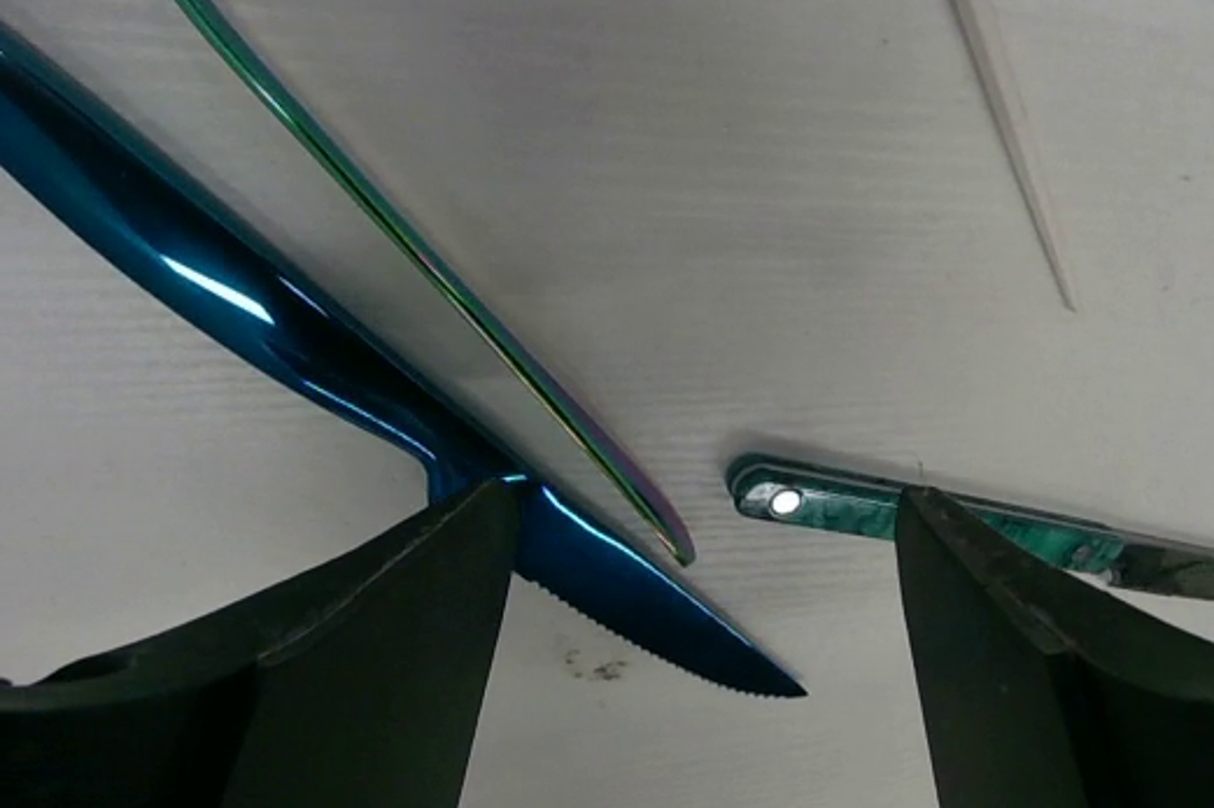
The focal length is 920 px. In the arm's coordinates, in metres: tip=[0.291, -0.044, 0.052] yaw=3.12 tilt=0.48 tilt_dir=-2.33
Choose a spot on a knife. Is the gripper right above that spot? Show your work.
Knife: at (71, 150)
Going straight down, the gripper lands at: (648, 397)
Error right in the image ≈ -0.080 m
Error up in the image ≈ 0.057 m
Image right, in the arm's axes = (cos(yaw), sin(yaw)) = (cos(3.12), sin(3.12)) = (-1.000, 0.022)
Image up, in the arm's axes = (-sin(yaw), cos(yaw)) = (-0.022, -1.000)
Move = error right · image right + error up · image up = -0.080 · (-1.000, 0.022) + 0.057 · (-0.022, -1.000) = (0.079, -0.059) m
Goal = tip + move = (0.291, -0.044) + (0.079, -0.059) = (0.370, -0.103) m
Length of the move = √(0.079² + (-0.059)²) = 0.099 m
Lined up (within 0.02 m)? 0.099 ≥ 0.02, so no
